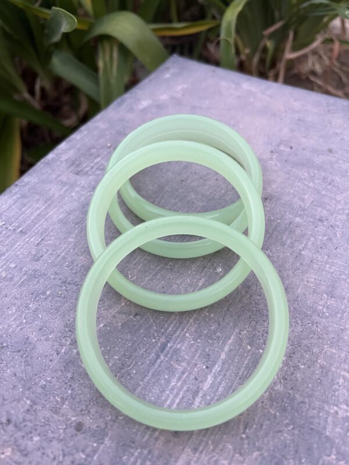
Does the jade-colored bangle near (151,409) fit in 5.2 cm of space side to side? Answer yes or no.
No

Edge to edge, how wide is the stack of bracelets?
Roughly 6.6 cm

